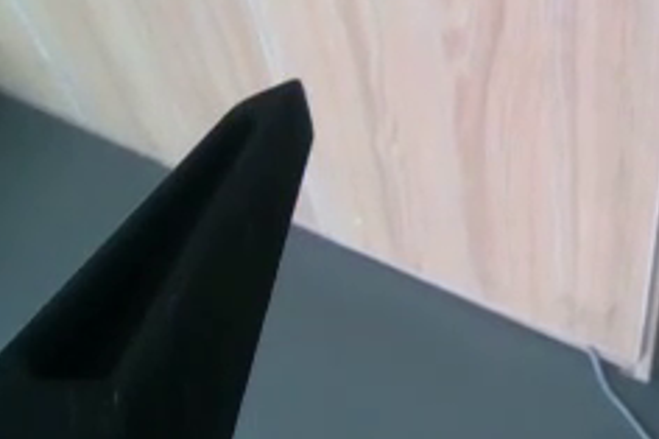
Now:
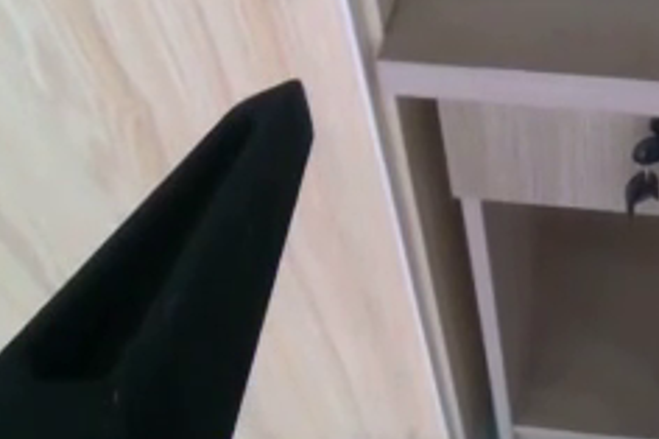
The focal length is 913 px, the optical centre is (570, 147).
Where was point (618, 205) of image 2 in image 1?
out of view
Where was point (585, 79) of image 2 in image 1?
out of view
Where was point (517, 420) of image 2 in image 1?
out of view
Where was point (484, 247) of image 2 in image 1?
out of view
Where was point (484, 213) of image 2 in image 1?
out of view
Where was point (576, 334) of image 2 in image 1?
out of view
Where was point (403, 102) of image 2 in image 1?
out of view
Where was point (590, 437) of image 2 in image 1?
out of view
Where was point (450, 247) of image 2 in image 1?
out of view
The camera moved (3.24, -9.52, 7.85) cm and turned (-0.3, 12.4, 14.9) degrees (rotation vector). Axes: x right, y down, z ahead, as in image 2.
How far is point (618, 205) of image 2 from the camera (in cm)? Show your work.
Match in image 1: out of view, so can't triangulate
Depth by eye ~ 59.2 cm
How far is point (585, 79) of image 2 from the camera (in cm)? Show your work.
Match in image 1: out of view, so can't triangulate
Depth by eye ~ 49.8 cm
